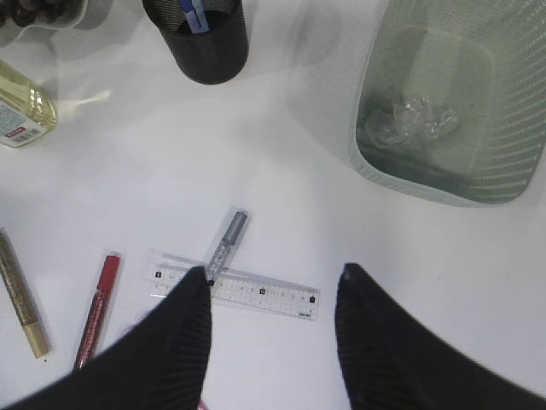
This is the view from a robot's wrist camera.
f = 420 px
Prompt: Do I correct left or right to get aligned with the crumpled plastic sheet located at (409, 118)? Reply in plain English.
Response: Relative to the end effector, the crumpled plastic sheet located at (409, 118) falls on the right.

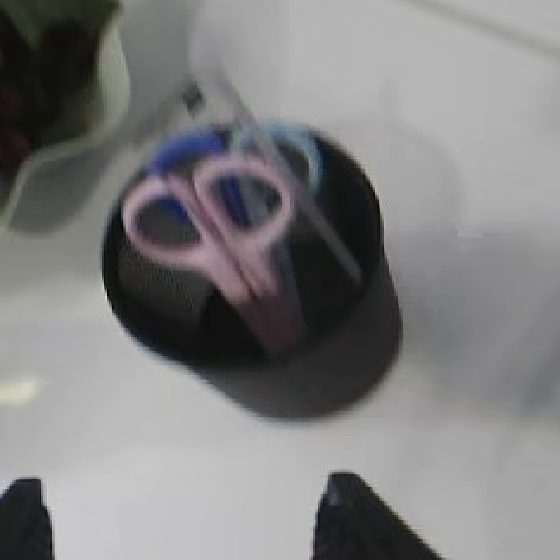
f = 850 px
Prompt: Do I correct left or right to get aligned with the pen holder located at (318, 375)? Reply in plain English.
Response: Relative to the end effector, the pen holder located at (318, 375) falls on the right.

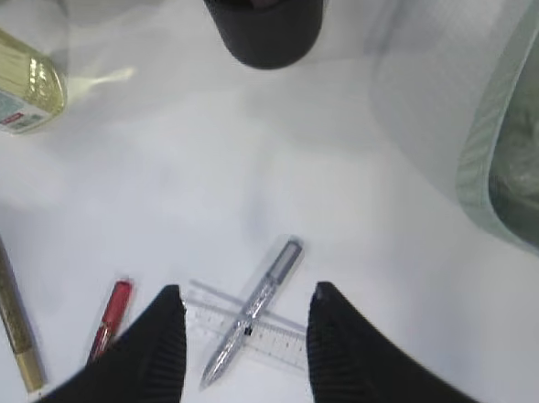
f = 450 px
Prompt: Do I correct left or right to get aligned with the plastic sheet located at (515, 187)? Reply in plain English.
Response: Relative to the end effector, the plastic sheet located at (515, 187) falls on the right.

